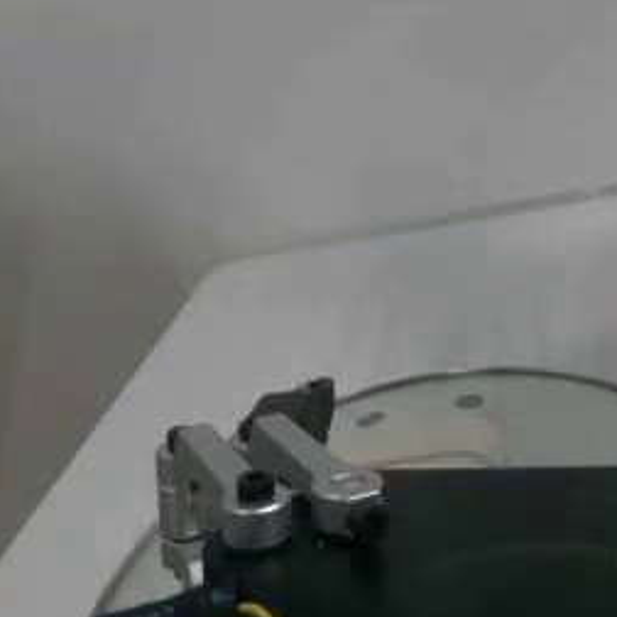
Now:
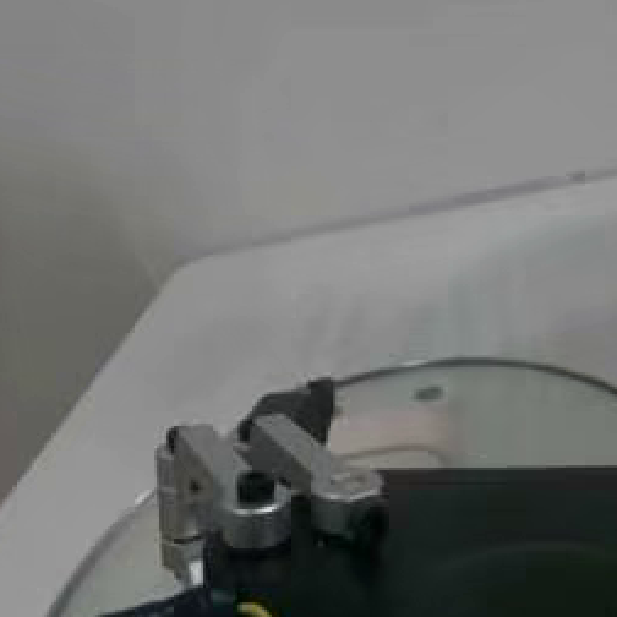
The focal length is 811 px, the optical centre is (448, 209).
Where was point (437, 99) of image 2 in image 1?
[471, 109]
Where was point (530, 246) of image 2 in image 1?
[563, 257]
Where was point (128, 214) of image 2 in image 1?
[163, 216]
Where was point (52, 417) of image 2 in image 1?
[82, 415]
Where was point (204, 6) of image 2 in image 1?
[244, 13]
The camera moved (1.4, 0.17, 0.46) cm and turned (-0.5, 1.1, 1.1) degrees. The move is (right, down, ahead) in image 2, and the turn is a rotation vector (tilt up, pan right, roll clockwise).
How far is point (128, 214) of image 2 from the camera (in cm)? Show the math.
In image 1: (163, 216)
Lens distortion: small
With the camera's turn undone = (163, 216) rotated by (0.5, -1.1, -1.1) degrees = (146, 215)
Parallax in x = 146 - 128 = 18 px
Pixels from centre = 146 - 448 = -302 px
Depth = (focal length · move right - pixels from centre · move ahead) / parallax = (811 · 1.4 - (-302) · 0.46) / 18 = (1135.4 - (-138.92)) / 18 = 1274.32 / 18 = 70.8 cm
